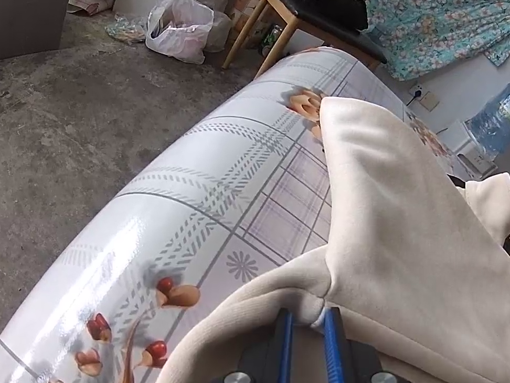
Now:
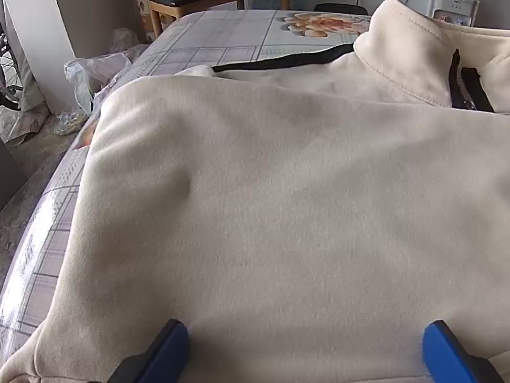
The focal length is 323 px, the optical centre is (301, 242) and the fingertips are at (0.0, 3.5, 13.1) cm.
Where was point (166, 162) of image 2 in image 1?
[396, 189]
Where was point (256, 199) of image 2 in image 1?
[432, 252]
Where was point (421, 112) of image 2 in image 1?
[499, 252]
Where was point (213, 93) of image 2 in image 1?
[425, 161]
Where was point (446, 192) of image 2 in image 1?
[493, 305]
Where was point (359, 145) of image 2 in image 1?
[471, 251]
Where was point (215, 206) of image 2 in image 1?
[417, 241]
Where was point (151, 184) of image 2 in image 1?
[391, 199]
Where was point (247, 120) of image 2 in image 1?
[434, 194]
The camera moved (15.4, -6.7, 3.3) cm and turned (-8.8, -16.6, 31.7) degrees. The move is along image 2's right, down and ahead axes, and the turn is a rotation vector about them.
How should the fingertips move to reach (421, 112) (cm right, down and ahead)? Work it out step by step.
Match in image 1: (499, 252)
Lens distortion: too large to triangulate
Estimated depth ~ 16.5 cm
Right of the camera ~ 6.8 cm
Down from the camera ~ -7.4 cm
From the fingertips = (right, down, depth) - fingertips = (6.8, -7.4, 16.5) - (0.0, 3.5, 13.1) = (6.8, -10.9, 3.4) cm
If I closed now, would that point be between the fingertips? no
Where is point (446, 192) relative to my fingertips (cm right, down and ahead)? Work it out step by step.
Match in image 1: (493, 305)
Lens distortion: too large to triangulate
Estimated depth ~ 14.4 cm
Right of the camera ~ 7.0 cm
Down from the camera ~ -2.4 cm
From the fingertips = (right, down, depth) - fingertips = (7.0, -2.4, 14.4) - (0.0, 3.5, 13.1) = (7.0, -5.9, 1.3) cm
If I closed now, would that point be between the fingertips? no
